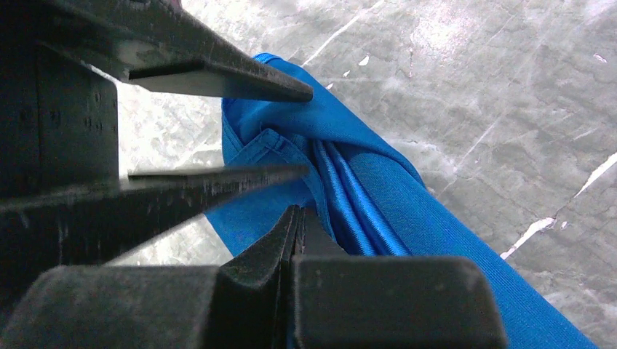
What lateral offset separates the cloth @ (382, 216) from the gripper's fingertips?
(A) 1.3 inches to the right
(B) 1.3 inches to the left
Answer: A
